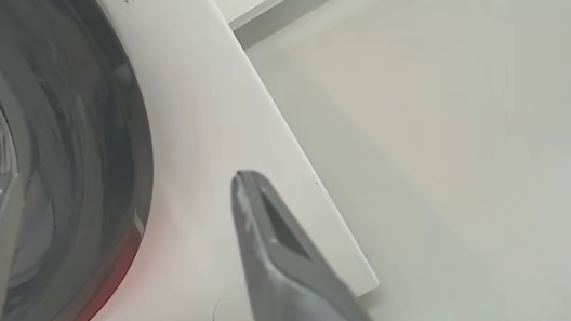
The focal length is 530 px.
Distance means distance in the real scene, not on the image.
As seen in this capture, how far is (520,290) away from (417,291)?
3.70 inches

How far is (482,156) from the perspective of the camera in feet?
2.35

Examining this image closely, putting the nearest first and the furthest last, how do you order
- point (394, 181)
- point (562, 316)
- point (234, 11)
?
point (562, 316), point (394, 181), point (234, 11)

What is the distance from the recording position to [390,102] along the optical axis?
854mm

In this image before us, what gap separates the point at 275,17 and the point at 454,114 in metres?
0.47

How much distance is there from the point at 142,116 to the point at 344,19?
753mm

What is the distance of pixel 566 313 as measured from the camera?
1.803ft

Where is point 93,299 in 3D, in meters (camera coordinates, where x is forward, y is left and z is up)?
(0.444, 0.167, -0.124)

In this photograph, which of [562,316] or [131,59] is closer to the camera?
[131,59]

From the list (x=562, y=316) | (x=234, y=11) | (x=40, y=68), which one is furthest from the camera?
(x=234, y=11)

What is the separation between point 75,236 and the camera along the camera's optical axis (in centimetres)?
41.1

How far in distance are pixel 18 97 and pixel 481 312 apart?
1.575ft

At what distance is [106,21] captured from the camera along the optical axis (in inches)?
13.17

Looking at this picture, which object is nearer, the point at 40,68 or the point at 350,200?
the point at 40,68

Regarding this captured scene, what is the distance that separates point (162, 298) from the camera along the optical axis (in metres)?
0.52

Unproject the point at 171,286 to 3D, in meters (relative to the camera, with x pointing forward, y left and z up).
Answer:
(0.512, 0.110, -0.124)

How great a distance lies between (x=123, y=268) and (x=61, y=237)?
0.07 m

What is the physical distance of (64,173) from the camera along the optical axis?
38.5 cm

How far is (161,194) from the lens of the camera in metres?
0.45

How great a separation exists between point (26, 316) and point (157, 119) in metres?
0.21

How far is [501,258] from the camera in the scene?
0.61m

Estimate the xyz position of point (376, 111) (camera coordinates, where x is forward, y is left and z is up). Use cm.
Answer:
(85.2, -12.9, 7.2)

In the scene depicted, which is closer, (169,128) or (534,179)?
(169,128)
